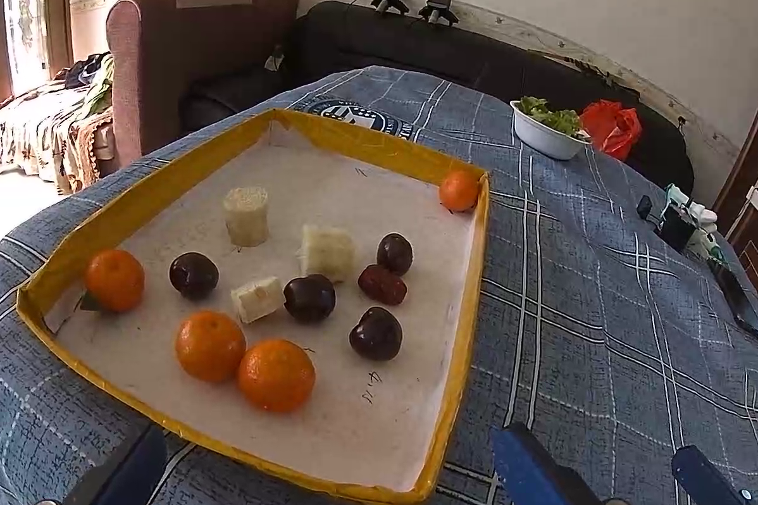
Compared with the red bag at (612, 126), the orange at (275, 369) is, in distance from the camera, closer.
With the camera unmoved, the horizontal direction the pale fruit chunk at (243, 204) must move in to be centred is right.
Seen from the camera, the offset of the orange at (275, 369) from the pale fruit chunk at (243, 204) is 0.034 m right, 0.098 m down and 0.079 m back.
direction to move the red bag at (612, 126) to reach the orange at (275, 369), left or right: left
